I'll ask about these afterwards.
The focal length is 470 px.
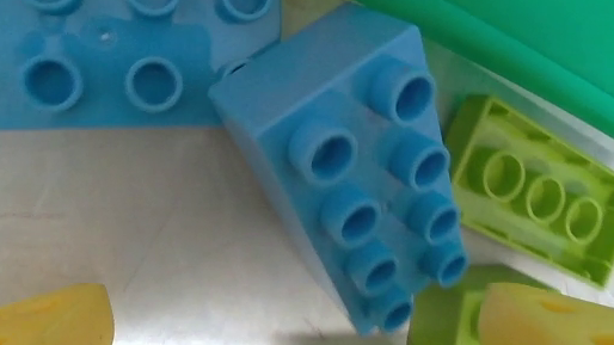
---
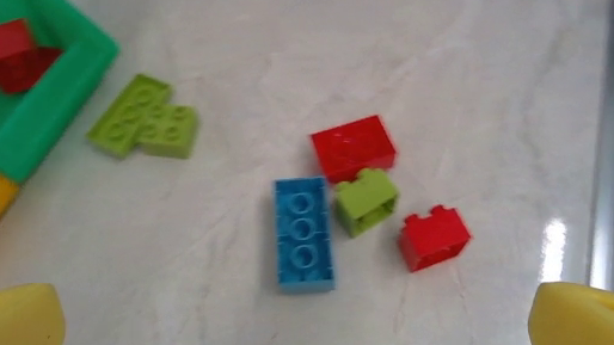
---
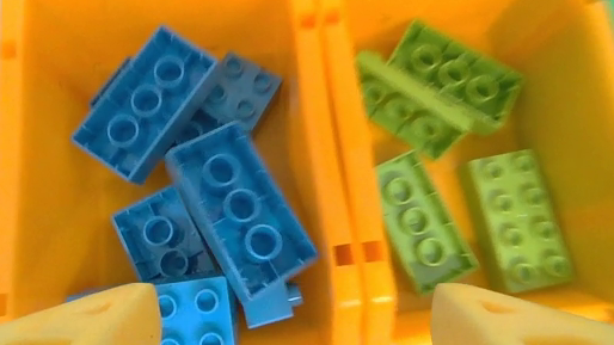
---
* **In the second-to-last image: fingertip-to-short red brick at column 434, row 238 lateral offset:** right: 7.6 centimetres
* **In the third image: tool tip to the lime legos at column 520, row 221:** 16.5 centimetres
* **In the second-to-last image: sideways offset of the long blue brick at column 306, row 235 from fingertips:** right: 0.8 centimetres
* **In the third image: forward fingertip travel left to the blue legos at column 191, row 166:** 9.4 centimetres
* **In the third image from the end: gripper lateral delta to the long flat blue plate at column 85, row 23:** left: 3.5 centimetres
